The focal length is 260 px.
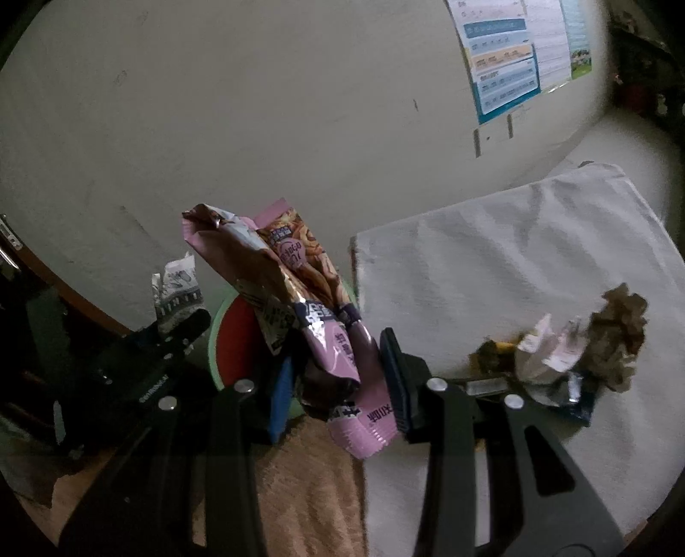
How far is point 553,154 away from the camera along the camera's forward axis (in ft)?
2.486

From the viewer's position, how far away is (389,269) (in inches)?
13.72

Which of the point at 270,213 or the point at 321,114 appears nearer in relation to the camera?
the point at 270,213

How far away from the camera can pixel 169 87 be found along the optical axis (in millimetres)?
267

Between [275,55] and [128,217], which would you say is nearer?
[275,55]

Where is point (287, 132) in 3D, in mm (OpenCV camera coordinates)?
(-92, -237, 405)

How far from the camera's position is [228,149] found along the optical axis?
378 millimetres

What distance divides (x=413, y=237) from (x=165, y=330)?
325 mm

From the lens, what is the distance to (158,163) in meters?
0.333

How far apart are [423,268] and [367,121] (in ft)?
1.024

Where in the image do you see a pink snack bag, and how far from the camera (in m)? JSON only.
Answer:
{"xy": [308, 317], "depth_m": 0.102}

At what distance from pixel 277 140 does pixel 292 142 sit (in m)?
0.028

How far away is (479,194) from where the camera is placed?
2.312 ft

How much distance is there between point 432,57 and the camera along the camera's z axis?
392 millimetres

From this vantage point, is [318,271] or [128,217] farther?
[128,217]

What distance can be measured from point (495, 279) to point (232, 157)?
43.5 centimetres

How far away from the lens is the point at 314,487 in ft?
0.631

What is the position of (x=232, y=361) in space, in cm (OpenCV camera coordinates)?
(-17.5, 14.8, 38.2)
